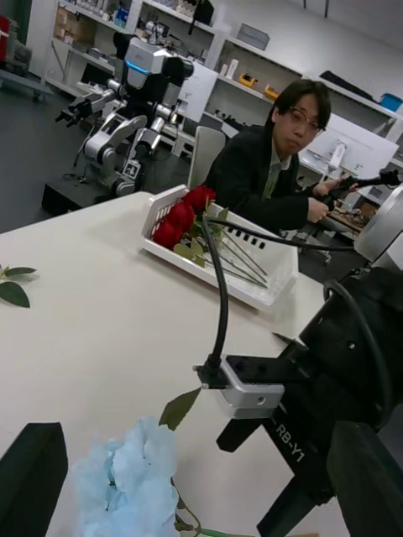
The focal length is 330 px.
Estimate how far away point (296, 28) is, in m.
5.030
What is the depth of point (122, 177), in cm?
231.1
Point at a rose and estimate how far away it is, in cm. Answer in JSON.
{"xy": [168, 236], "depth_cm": 77.2}
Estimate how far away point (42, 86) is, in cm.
527.7
